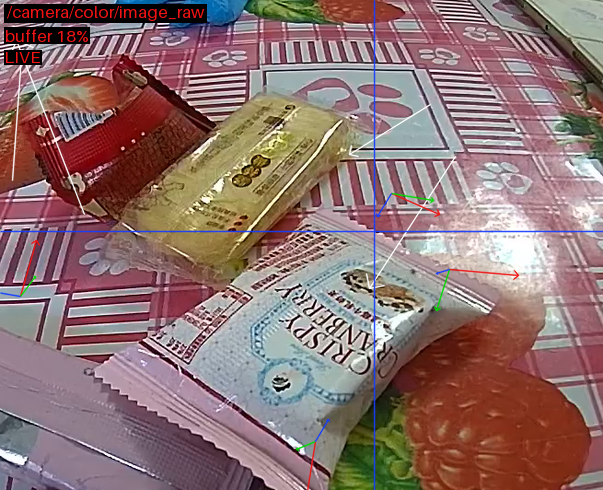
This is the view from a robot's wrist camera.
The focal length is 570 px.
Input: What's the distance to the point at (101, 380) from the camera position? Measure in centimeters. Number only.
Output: 11.3
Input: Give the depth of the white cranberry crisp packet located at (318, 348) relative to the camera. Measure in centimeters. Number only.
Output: 10.9
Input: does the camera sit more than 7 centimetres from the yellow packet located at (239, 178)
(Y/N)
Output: Y.
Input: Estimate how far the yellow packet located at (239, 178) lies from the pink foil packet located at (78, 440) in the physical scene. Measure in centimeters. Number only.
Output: 8.6
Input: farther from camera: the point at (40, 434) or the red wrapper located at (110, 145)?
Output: red wrapper located at (110, 145)
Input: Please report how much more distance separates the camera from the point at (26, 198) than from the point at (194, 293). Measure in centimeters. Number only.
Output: 3.1
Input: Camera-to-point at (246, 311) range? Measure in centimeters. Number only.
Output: 11.7
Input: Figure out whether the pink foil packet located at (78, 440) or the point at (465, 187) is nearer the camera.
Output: pink foil packet located at (78, 440)
